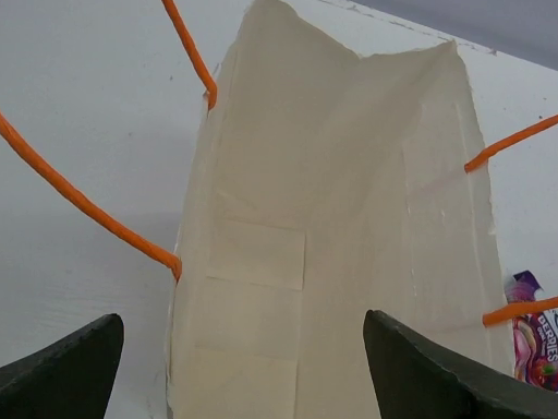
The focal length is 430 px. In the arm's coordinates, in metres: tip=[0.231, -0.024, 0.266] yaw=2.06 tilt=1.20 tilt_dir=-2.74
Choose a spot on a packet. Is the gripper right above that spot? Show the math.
Packet: pixel (549, 362)
Going straight down, the gripper lands at: (191, 368)
Gap right in the image ≈ 0.378 m
Gap up in the image ≈ 0.010 m
Image right, in the arm's axes = (cos(yaw), sin(yaw)) = (cos(2.06), sin(2.06)) = (-0.470, 0.883)
Image up, in the arm's axes = (-sin(yaw), cos(yaw)) = (-0.883, -0.470)
Move = gap right * image right + gap up * image up = 0.378 * (-0.470, 0.883) + 0.010 * (-0.883, -0.470) = (-0.186, 0.329) m
New position = tip + move = (0.231, -0.024) + (-0.186, 0.329) = (0.045, 0.305) m
Distance to move = sqrt((-0.186)^2 + 0.329^2) = 0.378 m
Lined up (within 0.02 m)? 0.378 >= 0.02, so no
